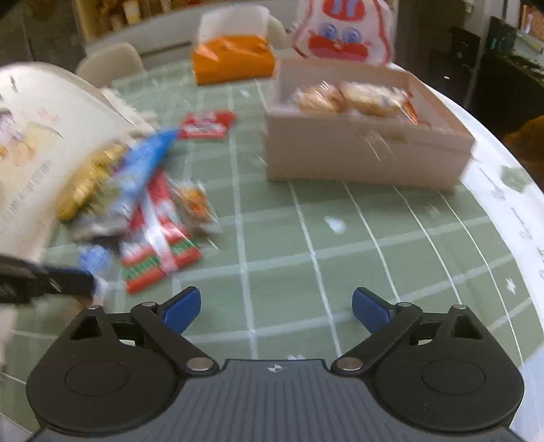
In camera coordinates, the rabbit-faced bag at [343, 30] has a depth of 36.8 centimetres.
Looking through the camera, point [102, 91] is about 47.0 centimetres away.
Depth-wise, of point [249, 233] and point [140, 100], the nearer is point [249, 233].
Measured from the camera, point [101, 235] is 19.7 centimetres away.
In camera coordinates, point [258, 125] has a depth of 29.9 centimetres.
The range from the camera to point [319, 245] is 18.6 centimetres.
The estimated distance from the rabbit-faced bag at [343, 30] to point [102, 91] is 59.0 centimetres.
